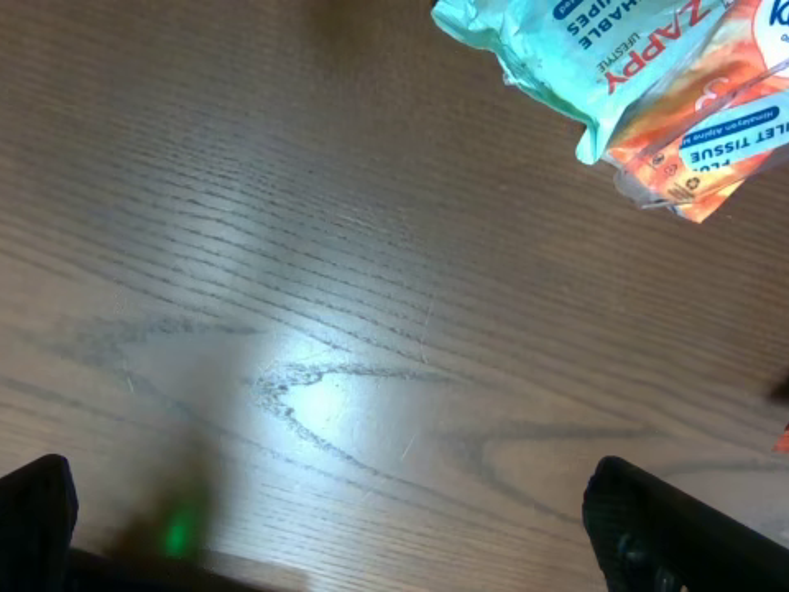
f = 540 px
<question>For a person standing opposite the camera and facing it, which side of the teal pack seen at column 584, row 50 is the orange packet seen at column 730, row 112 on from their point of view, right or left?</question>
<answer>left</answer>
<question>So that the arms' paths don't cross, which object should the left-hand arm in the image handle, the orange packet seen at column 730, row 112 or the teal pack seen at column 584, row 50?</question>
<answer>the teal pack</answer>
